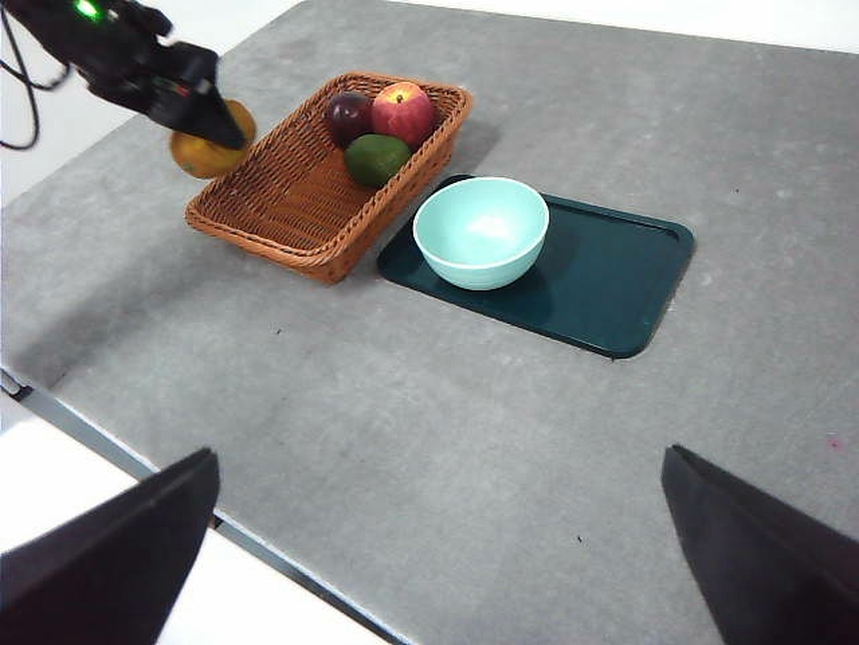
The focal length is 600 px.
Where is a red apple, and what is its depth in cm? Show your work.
Position in the image: (404, 110)
Edge pixels: (376, 98), (433, 127)
Apparent span = sqrt((433 - 376)^2 + (127 - 98)^2) = 64 px
Physical span: about 6.9 cm
Distance from the camera = focal length * physical span / apparent span = 600 * 6.9 / 64 = 64.7 cm
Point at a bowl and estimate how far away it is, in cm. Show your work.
Position in the image: (478, 231)
Edge pixels: (414, 233), (544, 233)
Apparent span = 544 - 414 = 130 px
Physical span: about 11.6 cm
Distance from the camera = focal length * physical span / apparent span = 600 * 11.6 / 130 = 53.5 cm
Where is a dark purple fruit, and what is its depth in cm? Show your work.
Position in the image: (350, 108)
Edge pixels: (325, 120), (371, 120)
Apparent span = 371 - 325 = 46 px
Physical span: about 5.3 cm
Distance from the camera = focal length * physical span / apparent span = 600 * 5.3 / 46 = 69.1 cm
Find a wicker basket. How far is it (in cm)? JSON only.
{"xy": [290, 204], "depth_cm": 67.2}
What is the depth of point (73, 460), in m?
0.51
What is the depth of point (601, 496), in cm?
42.0
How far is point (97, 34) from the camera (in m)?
0.46
